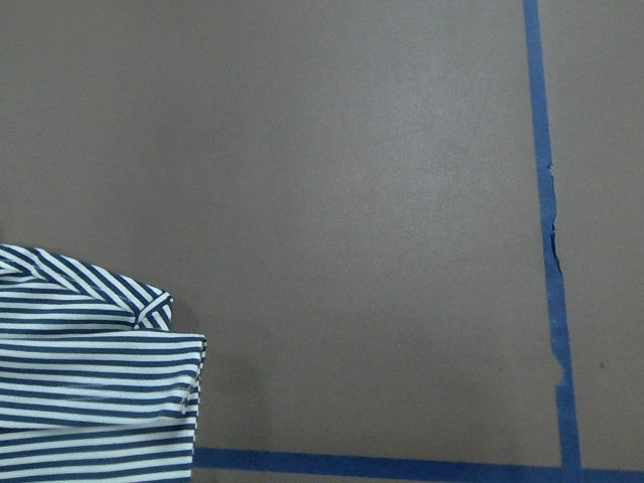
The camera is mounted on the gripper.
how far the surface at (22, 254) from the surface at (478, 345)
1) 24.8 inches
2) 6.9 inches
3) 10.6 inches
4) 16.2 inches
3
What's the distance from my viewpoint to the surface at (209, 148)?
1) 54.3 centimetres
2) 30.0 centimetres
2
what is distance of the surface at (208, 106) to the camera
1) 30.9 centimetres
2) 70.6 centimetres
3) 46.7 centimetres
1
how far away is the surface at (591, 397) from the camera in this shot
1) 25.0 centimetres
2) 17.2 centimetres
1
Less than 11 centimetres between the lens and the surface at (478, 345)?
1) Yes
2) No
2
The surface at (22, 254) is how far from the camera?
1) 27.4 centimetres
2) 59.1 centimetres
1
